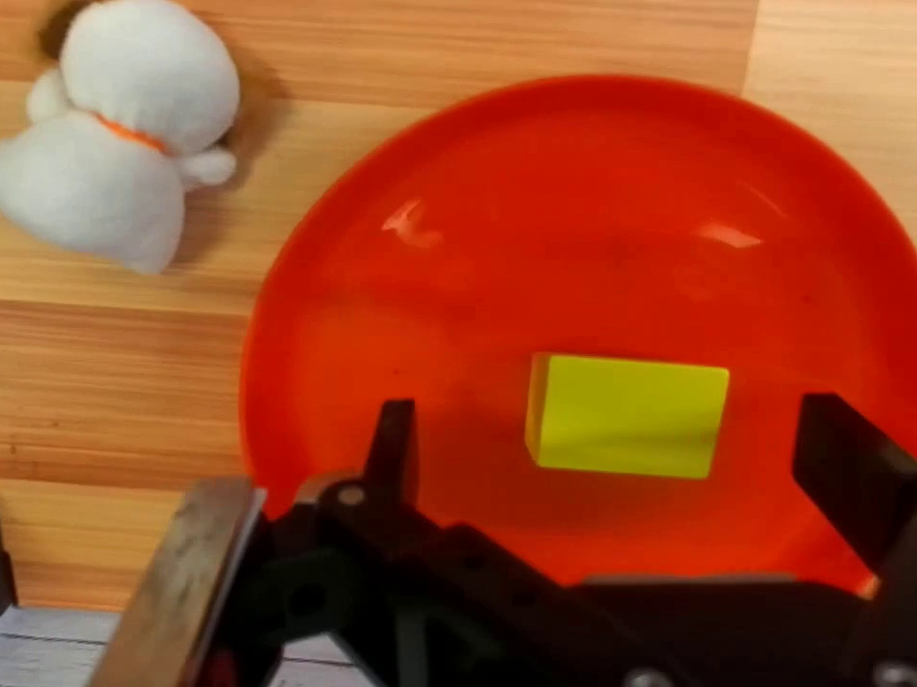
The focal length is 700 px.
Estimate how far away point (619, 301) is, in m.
0.199
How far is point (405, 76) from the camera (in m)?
0.184
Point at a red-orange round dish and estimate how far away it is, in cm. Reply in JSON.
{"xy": [587, 219], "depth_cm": 19.1}
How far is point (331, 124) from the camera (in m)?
0.188
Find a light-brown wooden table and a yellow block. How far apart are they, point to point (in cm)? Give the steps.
Light-brown wooden table: at (91, 383), depth ≈ 21.8 cm
Yellow block: at (629, 418), depth ≈ 20.0 cm
Gap in the image plane ≈ 16.4 cm
Depth gap = 21.8 - 20.0 = 1.8 cm
Total distance = √(gap in the image plane² + depth gap²) = √(16.4² + 1.8²) = 16.5 cm
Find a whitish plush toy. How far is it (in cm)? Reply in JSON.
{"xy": [138, 123], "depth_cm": 16.6}
